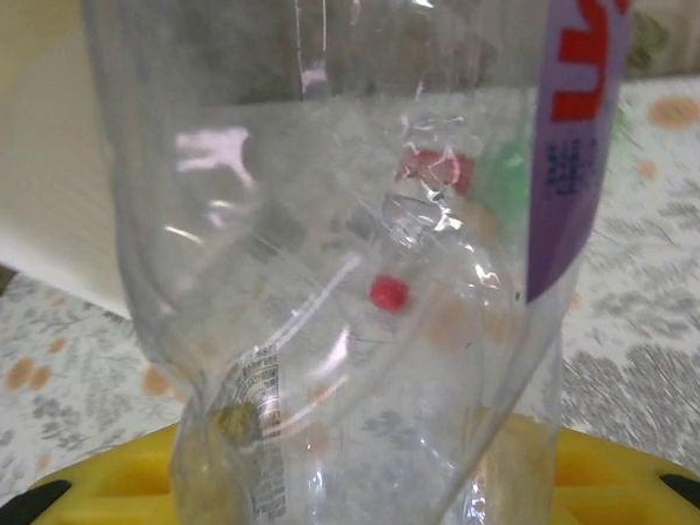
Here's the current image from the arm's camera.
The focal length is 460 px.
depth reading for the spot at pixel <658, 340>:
0.302 m
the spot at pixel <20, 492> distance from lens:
0.446 m
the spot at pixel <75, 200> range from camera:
0.341 m
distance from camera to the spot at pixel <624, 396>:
0.294 m
